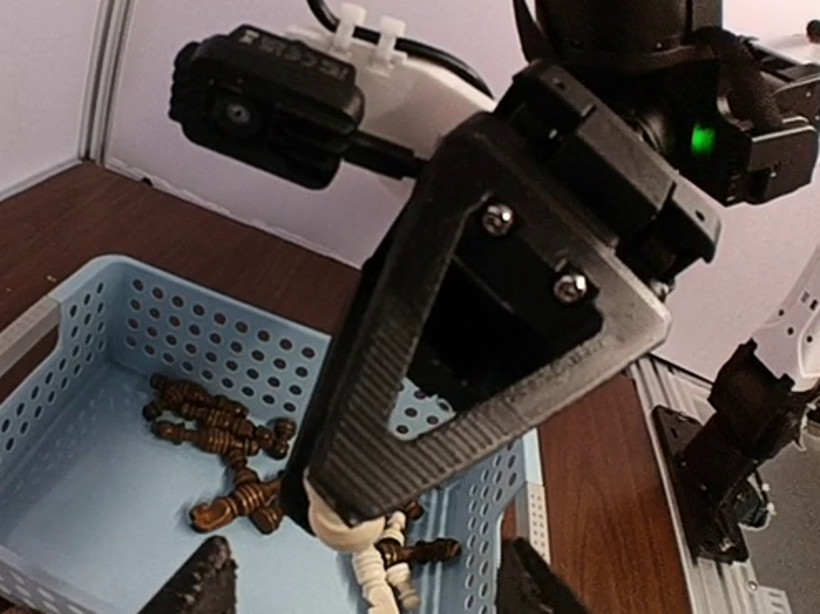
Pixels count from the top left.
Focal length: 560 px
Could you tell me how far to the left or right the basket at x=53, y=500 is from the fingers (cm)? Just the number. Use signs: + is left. 17.4
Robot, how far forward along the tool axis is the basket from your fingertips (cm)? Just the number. 12.3
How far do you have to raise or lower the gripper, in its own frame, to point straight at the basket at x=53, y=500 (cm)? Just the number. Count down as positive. 13.4
